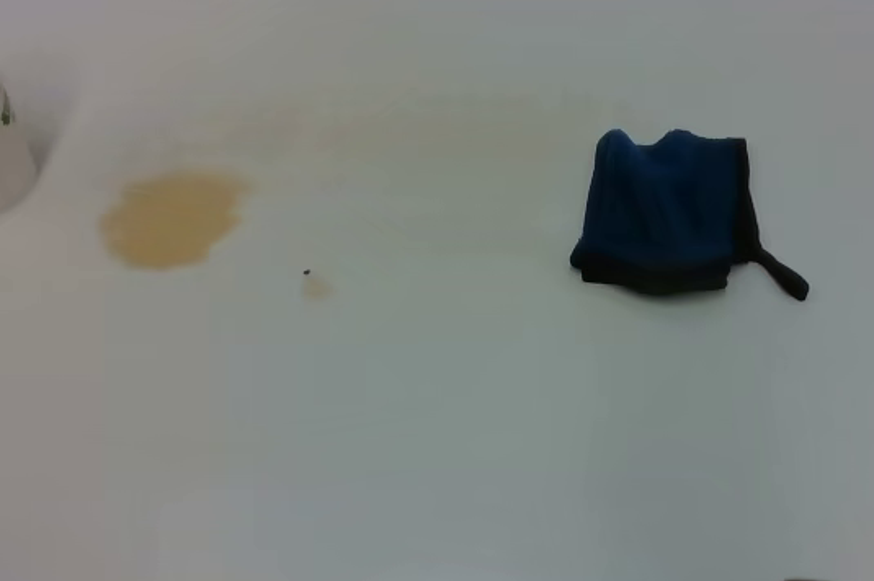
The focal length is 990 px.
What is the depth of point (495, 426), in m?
0.536
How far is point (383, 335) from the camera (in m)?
0.572
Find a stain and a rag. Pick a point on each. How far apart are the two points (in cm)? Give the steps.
Stain: at (172, 219), depth ≈ 62.5 cm
Rag: at (665, 211), depth ≈ 59.7 cm
Difference across the image ≈ 30.4 cm
Depth difference = 62.5 − 59.7 = 2.8 cm
Distance = √(difference across the image² + depth difference²) = √(30.4² + 2.8²) = 30.5 cm
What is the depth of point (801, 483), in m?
0.512
